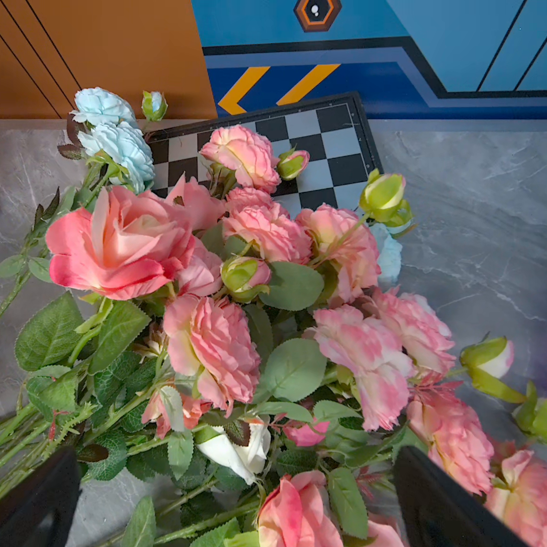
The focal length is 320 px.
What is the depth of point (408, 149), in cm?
37.8
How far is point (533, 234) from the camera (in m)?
0.318
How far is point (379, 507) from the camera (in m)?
0.250
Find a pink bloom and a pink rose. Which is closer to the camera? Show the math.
Pink bloom: at (359, 341), depth ≈ 18.7 cm
Pink rose: at (123, 248), depth ≈ 15.5 cm
Comparison: 15.5 < 18.7
Answer: pink rose
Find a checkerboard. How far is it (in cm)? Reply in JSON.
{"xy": [324, 126], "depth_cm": 36.4}
